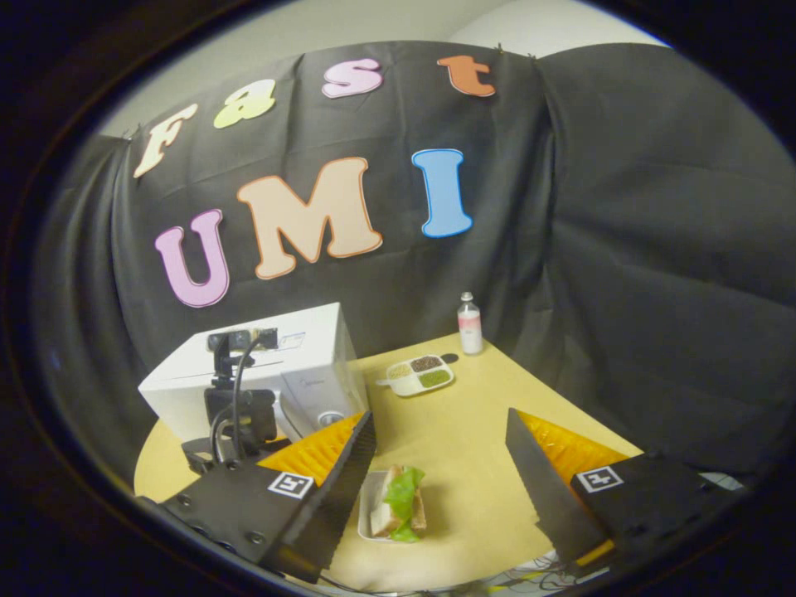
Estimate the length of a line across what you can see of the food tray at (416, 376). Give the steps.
Real span ≈ 16.6 cm
Opposite edges: (384, 385), (448, 366)
Span in the image = √((448 − 384)² + (385 − 366)²) = 67 px
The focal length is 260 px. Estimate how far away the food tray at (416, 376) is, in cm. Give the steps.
Depth = focal length × real span ÷ span in the image = 260 × 16.6 ÷ 67 = 64.4 cm
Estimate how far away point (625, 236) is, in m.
0.55
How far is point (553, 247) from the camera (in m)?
0.80
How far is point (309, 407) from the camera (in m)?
0.32
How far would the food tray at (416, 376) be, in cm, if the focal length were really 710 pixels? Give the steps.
Depth = focal length × real span ÷ span in the image = 710 × 16.6 ÷ 67 = 175.9 cm
